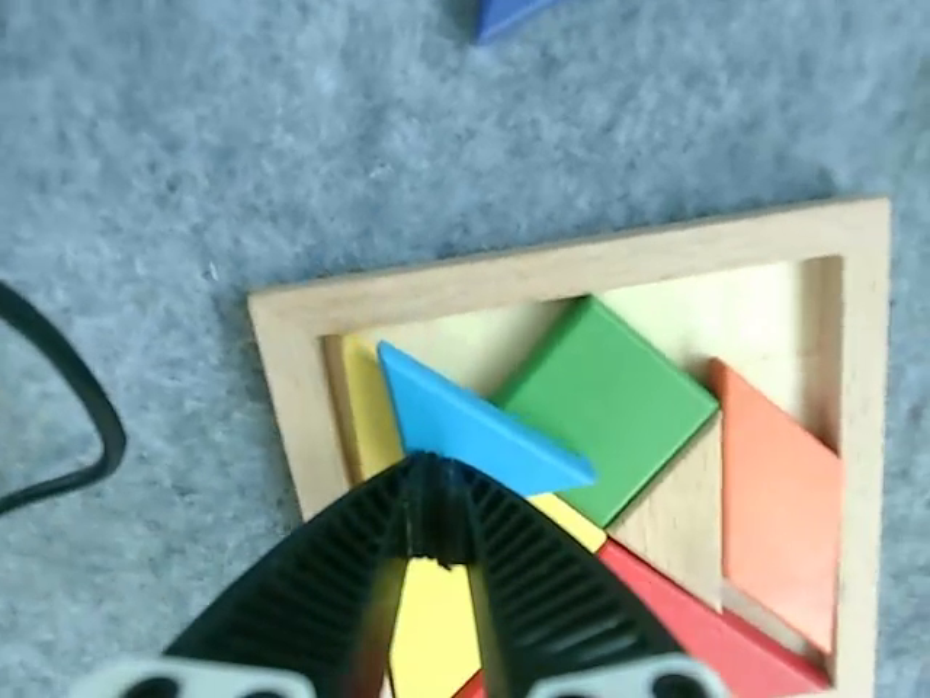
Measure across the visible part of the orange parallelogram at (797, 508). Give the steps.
Physical size ≈ 2.5 cm
Endpoints: (723, 514), (840, 506)
Apparent size = √((840 - 723)² + (514 - 506)²) = 117 px
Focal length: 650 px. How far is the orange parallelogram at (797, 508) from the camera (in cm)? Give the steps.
Depth = focal length · physical size / apparent size = 650 · 2.5 / 117 = 13.9 cm
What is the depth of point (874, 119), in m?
0.123
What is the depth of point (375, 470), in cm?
13.0
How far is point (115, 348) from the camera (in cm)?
12.8
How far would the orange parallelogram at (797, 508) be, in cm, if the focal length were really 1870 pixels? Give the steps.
Depth = focal length · physical size / apparent size = 1870 · 2.5 / 117 = 40.0 cm
